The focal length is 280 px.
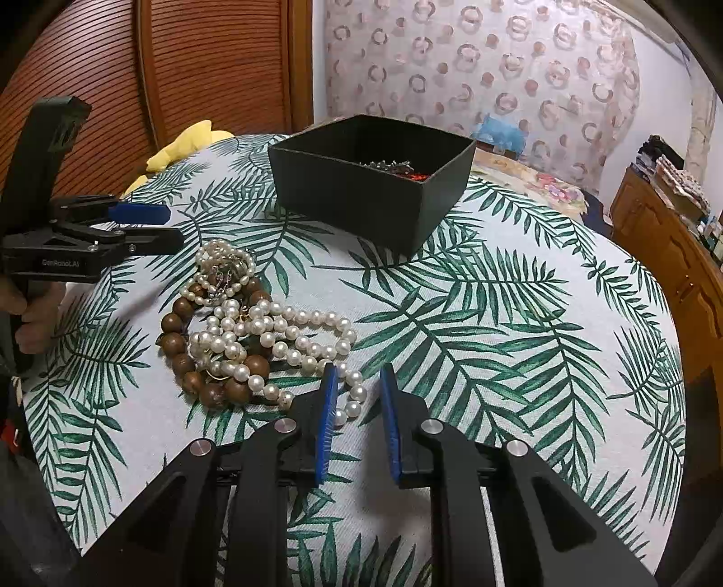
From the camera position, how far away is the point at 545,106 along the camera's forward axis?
1184 mm

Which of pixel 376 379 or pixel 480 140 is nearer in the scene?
pixel 376 379

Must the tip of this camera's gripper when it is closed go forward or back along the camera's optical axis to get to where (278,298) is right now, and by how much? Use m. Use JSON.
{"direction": "forward", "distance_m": 0.033}

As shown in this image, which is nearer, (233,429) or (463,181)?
(233,429)

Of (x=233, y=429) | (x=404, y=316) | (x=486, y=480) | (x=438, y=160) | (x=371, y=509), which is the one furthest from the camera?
(x=438, y=160)

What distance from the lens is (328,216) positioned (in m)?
0.199

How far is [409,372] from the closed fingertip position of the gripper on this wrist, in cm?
2.4

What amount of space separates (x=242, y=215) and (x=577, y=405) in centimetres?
28.3

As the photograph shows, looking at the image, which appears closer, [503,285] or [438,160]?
[503,285]

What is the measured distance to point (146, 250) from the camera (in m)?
0.134

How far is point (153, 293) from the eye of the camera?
0.165m

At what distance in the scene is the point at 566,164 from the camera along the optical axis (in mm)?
1352

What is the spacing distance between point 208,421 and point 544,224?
1.015ft

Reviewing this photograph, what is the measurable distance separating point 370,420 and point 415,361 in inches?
1.50

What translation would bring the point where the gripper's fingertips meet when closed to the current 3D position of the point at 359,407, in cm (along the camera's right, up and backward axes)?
(-0.1, -1.0, 1.0)

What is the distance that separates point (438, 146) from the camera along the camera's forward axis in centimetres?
22.3

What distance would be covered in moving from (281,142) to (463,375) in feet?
0.681

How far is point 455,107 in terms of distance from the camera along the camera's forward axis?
5.011 ft

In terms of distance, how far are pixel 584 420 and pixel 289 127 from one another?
61.08 inches

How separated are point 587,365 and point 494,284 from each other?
0.086m

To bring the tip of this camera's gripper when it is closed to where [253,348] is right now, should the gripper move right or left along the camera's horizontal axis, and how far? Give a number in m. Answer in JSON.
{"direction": "left", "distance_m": 0.055}

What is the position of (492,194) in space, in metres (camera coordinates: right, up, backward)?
(0.137, 0.114, -0.249)

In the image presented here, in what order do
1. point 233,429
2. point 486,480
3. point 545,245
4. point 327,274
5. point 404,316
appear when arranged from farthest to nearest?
point 545,245 > point 327,274 > point 404,316 > point 233,429 > point 486,480

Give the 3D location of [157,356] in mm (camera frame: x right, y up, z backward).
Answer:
(-122, -32, -134)

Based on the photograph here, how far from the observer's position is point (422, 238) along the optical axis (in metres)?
0.181

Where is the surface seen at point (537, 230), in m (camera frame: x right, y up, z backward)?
(0.162, 0.068, -0.212)

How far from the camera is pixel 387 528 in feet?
0.285
